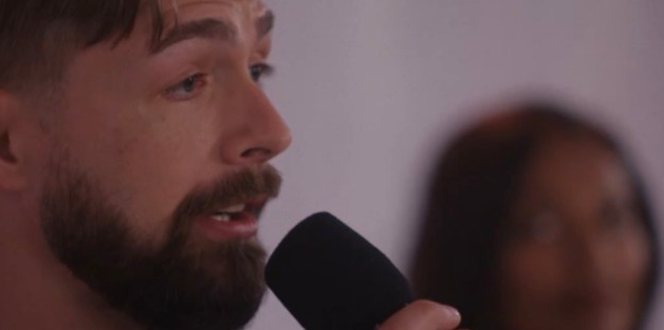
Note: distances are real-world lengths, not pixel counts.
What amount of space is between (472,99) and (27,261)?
1.24 metres

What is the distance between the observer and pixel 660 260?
2601mm

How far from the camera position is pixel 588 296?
2.44 m

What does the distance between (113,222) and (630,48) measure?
5.24ft

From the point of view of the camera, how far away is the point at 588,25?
8.46 feet

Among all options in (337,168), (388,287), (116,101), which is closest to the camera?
(388,287)

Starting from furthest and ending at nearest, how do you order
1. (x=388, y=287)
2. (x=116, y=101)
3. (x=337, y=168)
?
(x=337, y=168) > (x=116, y=101) > (x=388, y=287)

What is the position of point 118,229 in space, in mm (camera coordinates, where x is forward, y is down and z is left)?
(1339, 70, 232)

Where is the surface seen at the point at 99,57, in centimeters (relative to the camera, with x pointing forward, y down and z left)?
(134, -12, 25)

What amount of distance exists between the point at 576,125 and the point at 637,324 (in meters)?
0.45

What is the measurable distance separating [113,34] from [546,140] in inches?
50.0

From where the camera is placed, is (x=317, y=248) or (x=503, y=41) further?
(x=503, y=41)

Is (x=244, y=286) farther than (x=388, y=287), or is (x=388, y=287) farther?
(x=244, y=286)

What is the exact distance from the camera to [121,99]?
1.33 meters

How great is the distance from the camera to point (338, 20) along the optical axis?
233 centimetres

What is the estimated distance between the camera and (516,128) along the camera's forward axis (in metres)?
2.41

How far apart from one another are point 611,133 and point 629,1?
0.30m

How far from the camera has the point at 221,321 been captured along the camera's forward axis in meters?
1.37

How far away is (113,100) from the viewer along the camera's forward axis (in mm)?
1334

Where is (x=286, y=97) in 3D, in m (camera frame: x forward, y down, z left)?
(2.26, -0.12, 0.08)

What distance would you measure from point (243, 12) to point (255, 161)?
0.61ft

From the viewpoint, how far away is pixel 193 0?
4.48 feet

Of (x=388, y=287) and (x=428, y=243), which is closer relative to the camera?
(x=388, y=287)
